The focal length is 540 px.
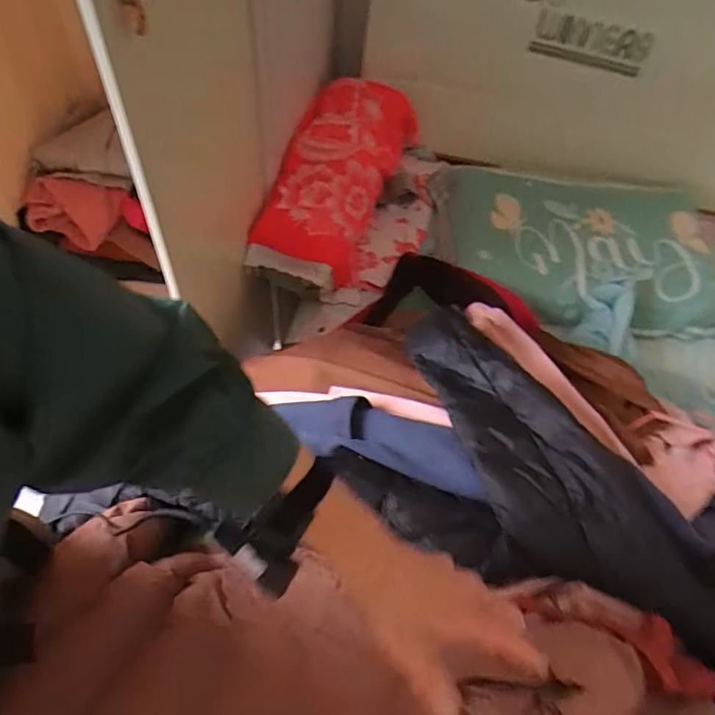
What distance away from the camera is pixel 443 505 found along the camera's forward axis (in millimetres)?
649

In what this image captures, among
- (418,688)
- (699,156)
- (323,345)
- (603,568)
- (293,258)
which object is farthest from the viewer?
(699,156)

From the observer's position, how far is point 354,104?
124.4cm

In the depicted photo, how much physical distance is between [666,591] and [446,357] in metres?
0.41

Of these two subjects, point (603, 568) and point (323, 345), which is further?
point (323, 345)

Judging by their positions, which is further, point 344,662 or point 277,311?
point 277,311

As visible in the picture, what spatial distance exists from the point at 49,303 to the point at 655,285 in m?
1.17

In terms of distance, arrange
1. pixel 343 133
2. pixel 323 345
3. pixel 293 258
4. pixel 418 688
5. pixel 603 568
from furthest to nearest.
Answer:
1. pixel 343 133
2. pixel 293 258
3. pixel 323 345
4. pixel 603 568
5. pixel 418 688

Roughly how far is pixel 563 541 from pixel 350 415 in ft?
1.04

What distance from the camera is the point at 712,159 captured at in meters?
1.65

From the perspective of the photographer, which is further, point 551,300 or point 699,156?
point 699,156

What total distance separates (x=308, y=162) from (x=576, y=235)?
23.59 inches

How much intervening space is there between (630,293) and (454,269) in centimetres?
36.0

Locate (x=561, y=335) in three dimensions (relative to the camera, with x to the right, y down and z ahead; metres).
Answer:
(0.428, -0.046, 1.131)

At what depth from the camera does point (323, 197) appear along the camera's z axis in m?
1.08

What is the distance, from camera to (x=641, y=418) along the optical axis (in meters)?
0.83

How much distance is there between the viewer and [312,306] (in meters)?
1.17

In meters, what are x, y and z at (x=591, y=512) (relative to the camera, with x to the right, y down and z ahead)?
(0.257, 0.170, 0.591)

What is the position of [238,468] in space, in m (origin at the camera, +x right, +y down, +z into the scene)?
(-0.083, 0.077, 0.375)

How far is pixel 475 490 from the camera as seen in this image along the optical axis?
0.68 meters

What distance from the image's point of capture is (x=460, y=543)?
1.956 feet

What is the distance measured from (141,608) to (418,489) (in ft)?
1.12

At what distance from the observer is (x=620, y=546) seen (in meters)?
0.57
